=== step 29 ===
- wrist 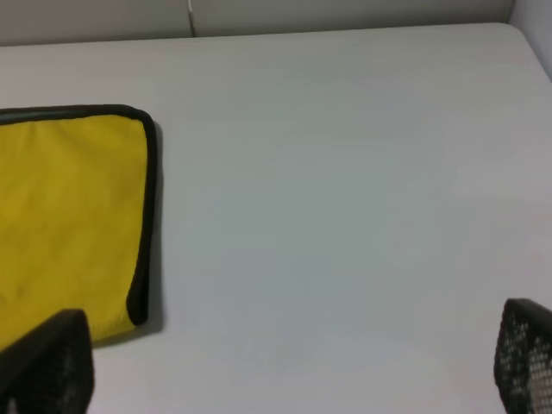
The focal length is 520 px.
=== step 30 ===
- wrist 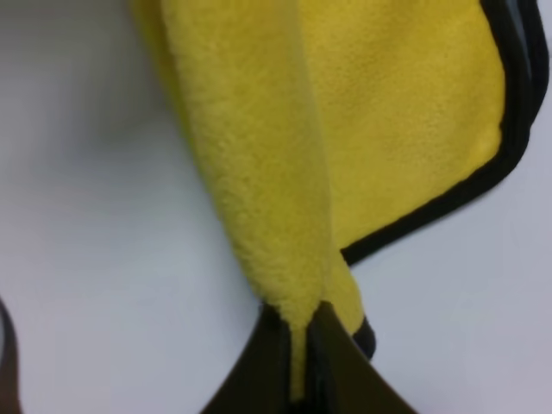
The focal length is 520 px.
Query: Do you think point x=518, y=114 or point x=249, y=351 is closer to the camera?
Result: Point x=249, y=351
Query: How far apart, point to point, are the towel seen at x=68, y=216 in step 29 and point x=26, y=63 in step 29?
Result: ~0.266 m
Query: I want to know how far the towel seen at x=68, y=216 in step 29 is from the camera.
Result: ~0.468 m
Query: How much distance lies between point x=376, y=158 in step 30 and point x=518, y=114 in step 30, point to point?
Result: ~0.065 m
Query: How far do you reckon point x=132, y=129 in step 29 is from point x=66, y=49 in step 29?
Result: ~0.192 m
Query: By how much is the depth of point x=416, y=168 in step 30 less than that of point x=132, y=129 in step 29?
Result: 0.312 m
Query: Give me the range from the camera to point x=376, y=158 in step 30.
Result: ~0.222 m
